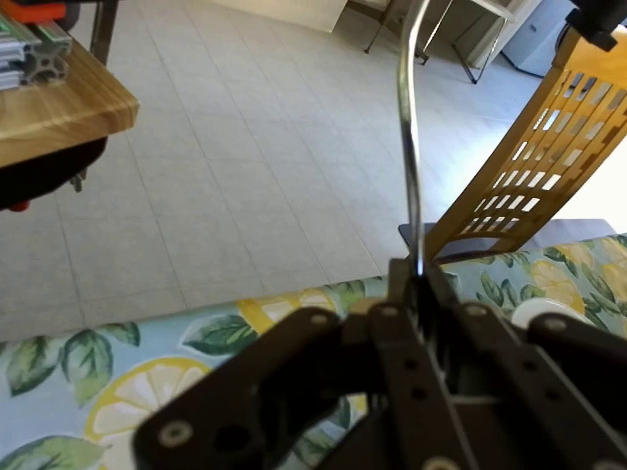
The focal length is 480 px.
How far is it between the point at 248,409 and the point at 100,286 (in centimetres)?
113.2

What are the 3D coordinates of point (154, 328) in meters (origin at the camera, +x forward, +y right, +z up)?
(0.283, -0.093, -0.055)

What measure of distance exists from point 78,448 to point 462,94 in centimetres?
319.5

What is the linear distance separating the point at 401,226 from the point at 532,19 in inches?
115.30

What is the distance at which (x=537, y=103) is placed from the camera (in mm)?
789

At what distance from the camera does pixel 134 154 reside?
4.660 feet

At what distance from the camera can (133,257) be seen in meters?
1.20

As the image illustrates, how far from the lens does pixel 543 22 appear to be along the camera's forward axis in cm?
369.5

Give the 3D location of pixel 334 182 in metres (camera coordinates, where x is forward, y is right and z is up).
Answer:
(1.800, 0.080, 0.198)

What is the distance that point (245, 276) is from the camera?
1318mm

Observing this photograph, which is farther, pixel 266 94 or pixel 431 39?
pixel 431 39

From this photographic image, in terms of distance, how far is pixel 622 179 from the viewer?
139.65 inches

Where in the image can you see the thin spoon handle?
(409, 131)

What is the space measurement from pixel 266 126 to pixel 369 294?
1.52m

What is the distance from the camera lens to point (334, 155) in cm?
191.3

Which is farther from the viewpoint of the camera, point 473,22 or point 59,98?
point 473,22

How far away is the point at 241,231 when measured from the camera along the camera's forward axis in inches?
56.01

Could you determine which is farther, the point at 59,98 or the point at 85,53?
the point at 85,53
